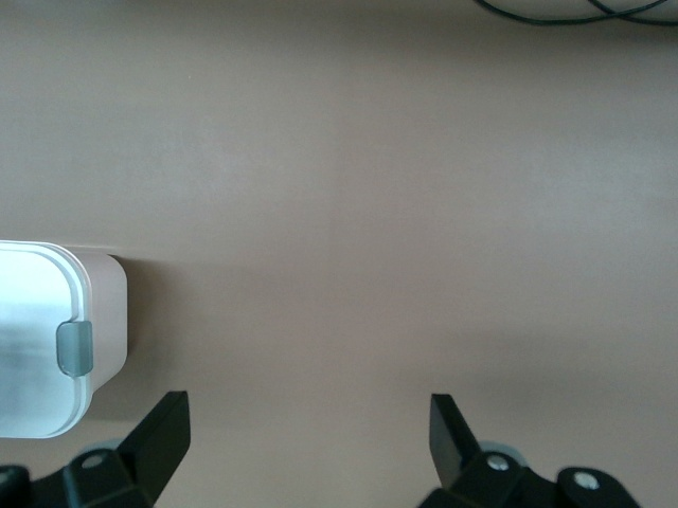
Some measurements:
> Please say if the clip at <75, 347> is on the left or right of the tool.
Left
